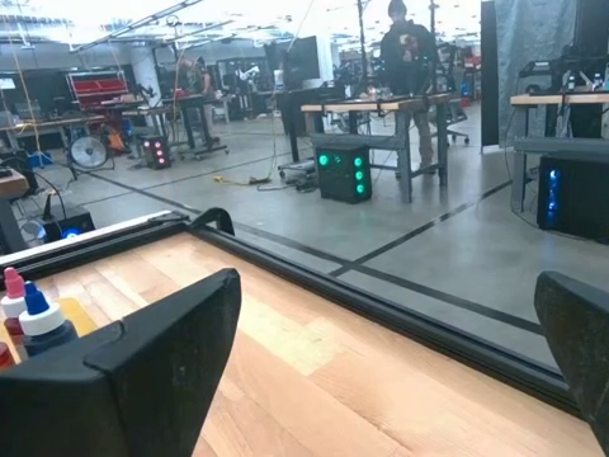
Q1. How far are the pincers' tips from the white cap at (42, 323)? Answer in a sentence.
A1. The white cap at (42, 323) lies roughly 334 millimeters from the fingertips.

